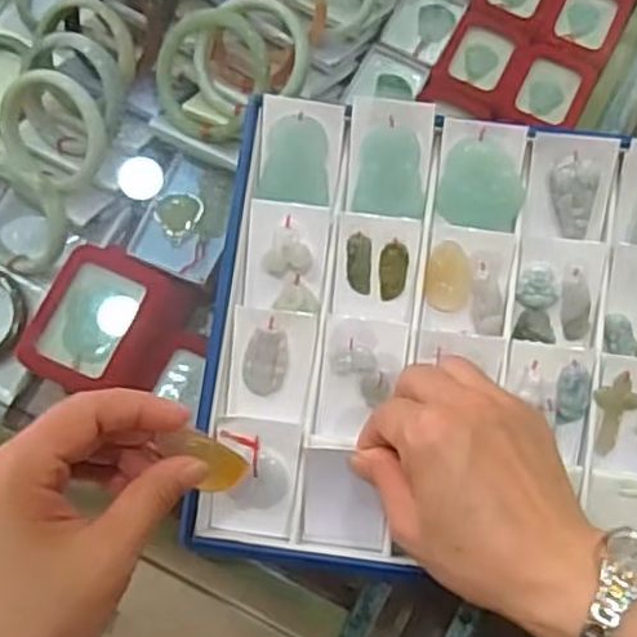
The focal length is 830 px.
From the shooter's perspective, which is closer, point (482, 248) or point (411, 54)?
point (482, 248)

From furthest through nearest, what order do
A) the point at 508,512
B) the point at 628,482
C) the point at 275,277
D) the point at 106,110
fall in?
the point at 106,110, the point at 275,277, the point at 628,482, the point at 508,512

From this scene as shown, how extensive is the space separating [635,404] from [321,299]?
0.171m

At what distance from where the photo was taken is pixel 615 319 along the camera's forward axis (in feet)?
1.377

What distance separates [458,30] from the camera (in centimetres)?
59.3

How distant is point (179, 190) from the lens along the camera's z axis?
1.832 feet

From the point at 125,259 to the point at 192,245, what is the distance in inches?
1.70

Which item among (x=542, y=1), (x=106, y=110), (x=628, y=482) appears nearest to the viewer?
(x=628, y=482)

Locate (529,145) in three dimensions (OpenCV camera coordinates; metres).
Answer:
(0.110, -0.090, 0.427)

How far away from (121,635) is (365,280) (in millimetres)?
1056

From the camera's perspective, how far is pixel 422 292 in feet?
1.423

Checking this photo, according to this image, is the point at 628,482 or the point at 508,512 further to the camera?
the point at 628,482

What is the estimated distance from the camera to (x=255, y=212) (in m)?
0.442

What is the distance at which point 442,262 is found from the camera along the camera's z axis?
433 mm

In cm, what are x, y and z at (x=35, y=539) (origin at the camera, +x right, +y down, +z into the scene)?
(-10.3, 8.1, 31.0)

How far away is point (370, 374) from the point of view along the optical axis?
1.398 feet

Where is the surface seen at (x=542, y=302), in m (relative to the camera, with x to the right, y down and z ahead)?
(0.117, -0.008, 0.427)

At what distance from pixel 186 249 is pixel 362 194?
153 mm

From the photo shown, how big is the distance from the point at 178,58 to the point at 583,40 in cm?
28.1

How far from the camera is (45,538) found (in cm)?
31.1

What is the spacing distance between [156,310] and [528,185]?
240 millimetres

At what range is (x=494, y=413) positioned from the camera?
33.8 centimetres
